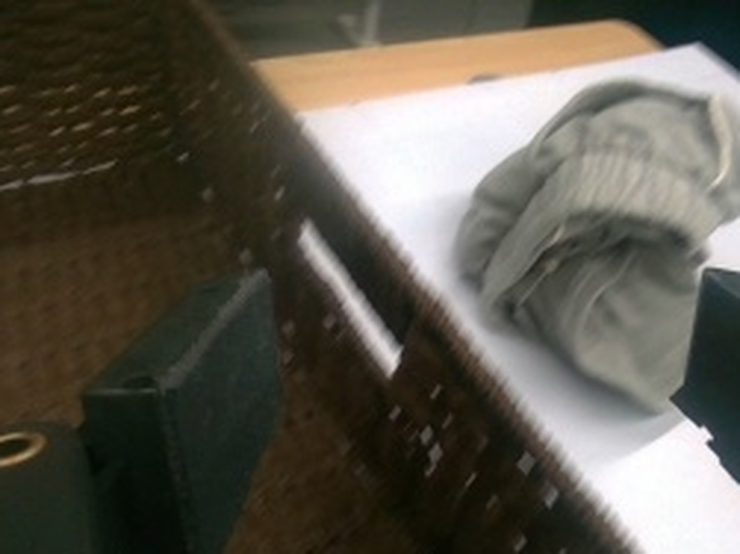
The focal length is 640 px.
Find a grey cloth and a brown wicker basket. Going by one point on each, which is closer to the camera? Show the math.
Grey cloth: at (599, 207), depth ≈ 27.3 cm
Brown wicker basket: at (72, 175), depth ≈ 33.8 cm
Compare the depths: 27.3 < 33.8
Closer: grey cloth
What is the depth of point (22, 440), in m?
0.072
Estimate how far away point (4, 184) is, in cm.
32.2
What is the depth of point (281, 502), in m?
0.261
